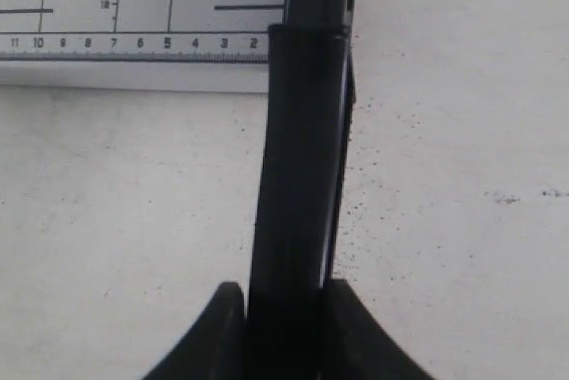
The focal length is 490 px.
Q1. Relative to the gripper, is the ruled board @ (115, 27) on the left?
A1. Yep.

Q2. How far ahead of your fingertips is the ruled board @ (115, 27), counting only the way the gripper faces (inches)?
A2. 3.0 inches.

Q3. What's the planar correction from the current tool axis to the handle @ (295, 168) (inches)?
A3. Right by 0.1 inches, then up by 1.5 inches.

